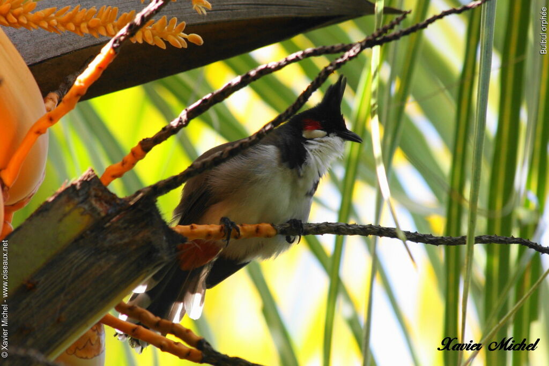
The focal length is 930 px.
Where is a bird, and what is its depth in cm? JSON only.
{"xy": [247, 200], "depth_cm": 53.3}
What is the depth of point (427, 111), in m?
0.40
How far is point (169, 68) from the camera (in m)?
0.34
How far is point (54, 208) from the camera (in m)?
0.24
